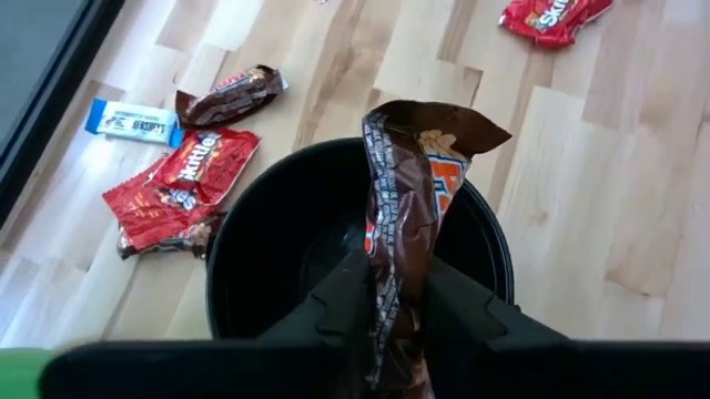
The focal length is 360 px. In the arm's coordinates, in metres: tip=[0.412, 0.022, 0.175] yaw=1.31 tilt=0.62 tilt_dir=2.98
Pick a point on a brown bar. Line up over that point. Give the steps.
Brown bar: at (402, 210)
Going straight down, the gripper lands at: (391, 265)
Offset right in the picture ≈ 0.003 m
Offset up in the picture ≈ 0.012 m
Picture right, in the arm's axes = (cos(yaw), sin(yaw)) = (cos(1.31), sin(1.31)) = (0.258, 0.966)
Picture up, in the arm's axes = (-sin(yaw), cos(yaw)) = (-0.966, 0.258)
Move = offset right * picture right + offset up * picture up = 0.003 * (0.258, 0.966) + 0.012 * (-0.966, 0.258) = (-0.011, 0.006) m
Goal = tip + move = (0.412, 0.022) + (-0.011, 0.006) = (0.401, 0.028) m
Distance to move = sqrt((-0.011)^2 + 0.006^2) = 0.013 m
Lined up before the move (within 0.02 m)? 0.013 < 0.02, so yes
